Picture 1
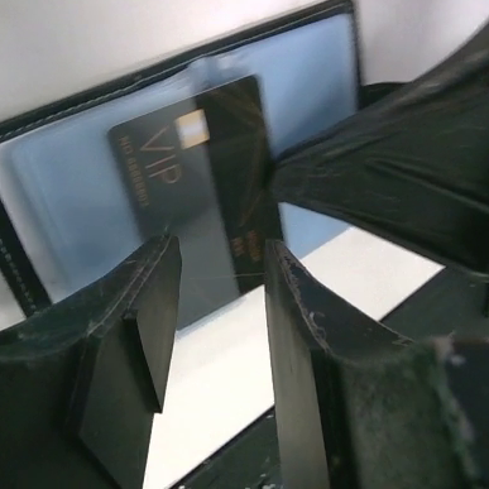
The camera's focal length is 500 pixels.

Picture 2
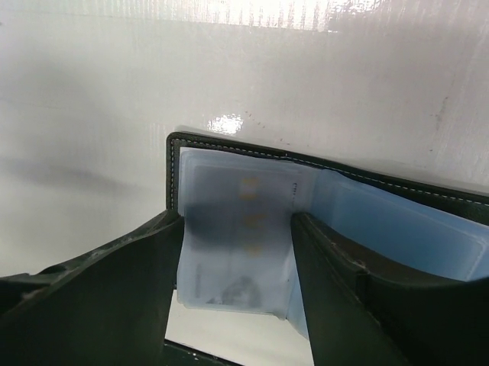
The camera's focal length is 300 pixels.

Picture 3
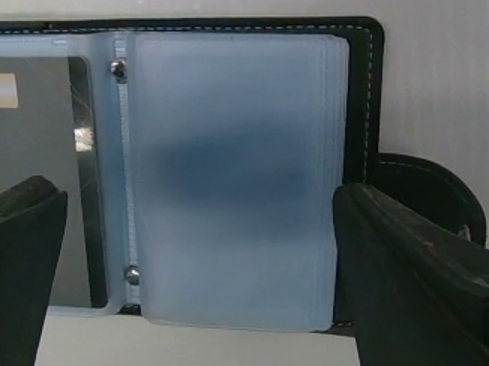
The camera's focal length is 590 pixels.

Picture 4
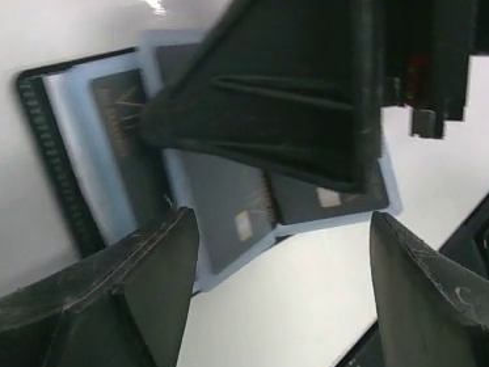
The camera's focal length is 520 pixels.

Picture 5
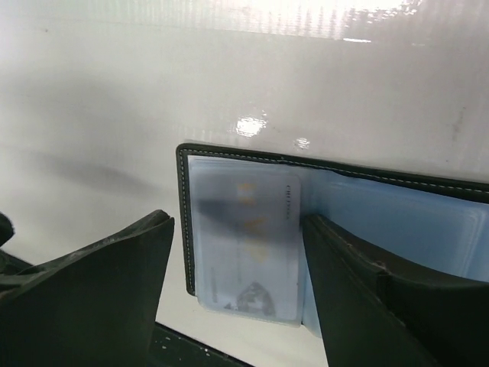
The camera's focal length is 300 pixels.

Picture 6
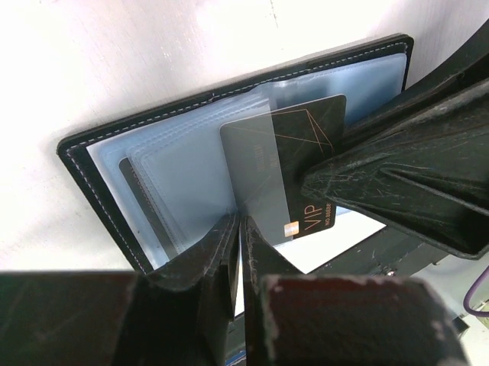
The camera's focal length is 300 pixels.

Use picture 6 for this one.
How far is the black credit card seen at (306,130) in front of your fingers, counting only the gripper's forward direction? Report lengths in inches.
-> 0.9in.
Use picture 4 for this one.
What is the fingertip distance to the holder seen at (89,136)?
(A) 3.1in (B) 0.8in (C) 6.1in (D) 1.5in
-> A
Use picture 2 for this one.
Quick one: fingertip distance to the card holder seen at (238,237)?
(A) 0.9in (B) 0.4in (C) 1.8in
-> B
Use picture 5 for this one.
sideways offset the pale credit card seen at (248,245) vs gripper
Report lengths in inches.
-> Right by 0.2in.
